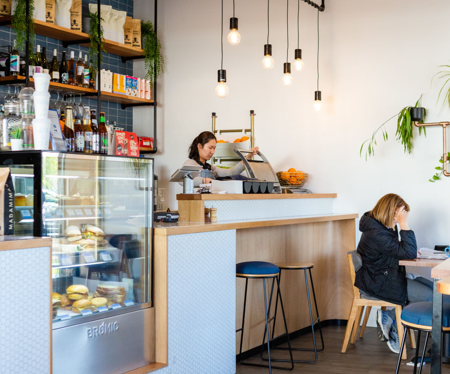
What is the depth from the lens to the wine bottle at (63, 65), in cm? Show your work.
Edges: (63, 50), (64, 83)
True size across the line of sight ≈ 31.5 cm
Apparent size = √((64 - 63)² + (83 - 50)²) = 33 px
Focal length ≈ 540 px
Depth = focal length · true size / apparent size = 540 · 31.5 / 33 = 515.5 cm
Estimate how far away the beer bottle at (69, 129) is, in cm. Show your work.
Edges: (67, 106), (70, 151)
True size across the line of sight ≈ 23.4 cm
Apparent size = √((70 - 67)² + (151 - 106)²) = 45 px
Depth = focal length · true size / apparent size = 540 · 23.4 / 45 = 280.8 cm
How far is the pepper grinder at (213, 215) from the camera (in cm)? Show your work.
Edges: (213, 207), (213, 222)
True size across the line of sight ≈ 9.8 cm
Apparent size = 222 - 207 = 15 px
Depth = focal length · true size / apparent size = 540 · 9.8 / 15 = 352.8 cm
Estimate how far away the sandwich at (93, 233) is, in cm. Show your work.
Edges: (81, 230), (104, 234)
True size across the line of sight ≈ 11.3 cm
Apparent size = √((104 - 81)² + (234 - 230)²) = 23 px
Depth = focal length · true size / apparent size = 540 · 11.3 / 23 = 265.3 cm
